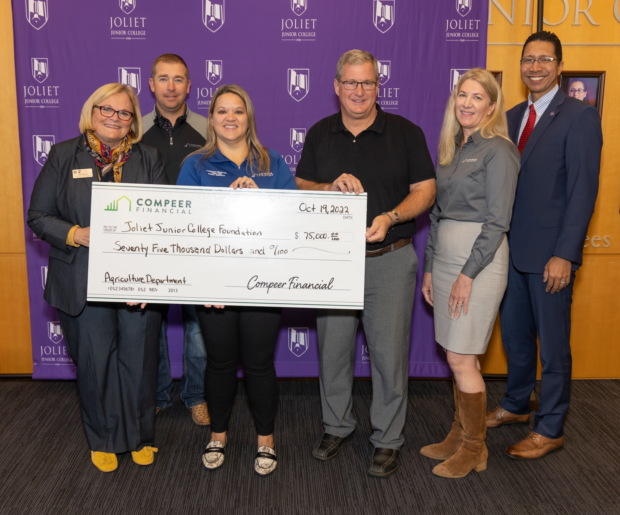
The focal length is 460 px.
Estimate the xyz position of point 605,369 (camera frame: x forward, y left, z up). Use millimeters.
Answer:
(3492, -2254, -855)

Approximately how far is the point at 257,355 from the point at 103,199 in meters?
1.00

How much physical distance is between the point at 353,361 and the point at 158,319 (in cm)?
106

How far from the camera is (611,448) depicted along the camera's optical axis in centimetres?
258

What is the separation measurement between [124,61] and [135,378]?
215 cm

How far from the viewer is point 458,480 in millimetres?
2307

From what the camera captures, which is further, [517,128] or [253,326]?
[517,128]

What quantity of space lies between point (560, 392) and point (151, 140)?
8.99 feet

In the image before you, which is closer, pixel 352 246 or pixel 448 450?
pixel 352 246

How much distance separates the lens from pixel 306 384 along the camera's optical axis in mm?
3467

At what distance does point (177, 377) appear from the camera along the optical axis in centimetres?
351

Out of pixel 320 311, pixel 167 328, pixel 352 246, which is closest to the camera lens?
pixel 352 246

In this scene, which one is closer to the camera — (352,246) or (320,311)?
(352,246)

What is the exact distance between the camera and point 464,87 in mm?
2160

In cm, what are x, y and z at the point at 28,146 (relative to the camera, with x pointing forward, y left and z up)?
(320, 196, 78)

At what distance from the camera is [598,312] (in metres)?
3.43

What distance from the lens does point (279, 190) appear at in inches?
80.5

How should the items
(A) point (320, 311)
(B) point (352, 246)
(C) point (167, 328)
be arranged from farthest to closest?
(C) point (167, 328), (A) point (320, 311), (B) point (352, 246)

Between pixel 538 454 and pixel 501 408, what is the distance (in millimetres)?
407

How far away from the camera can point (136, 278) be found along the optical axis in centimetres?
208

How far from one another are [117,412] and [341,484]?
46.9 inches

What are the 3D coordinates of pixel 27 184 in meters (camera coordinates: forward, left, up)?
(3.23, 2.00, 0.52)

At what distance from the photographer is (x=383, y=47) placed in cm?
316
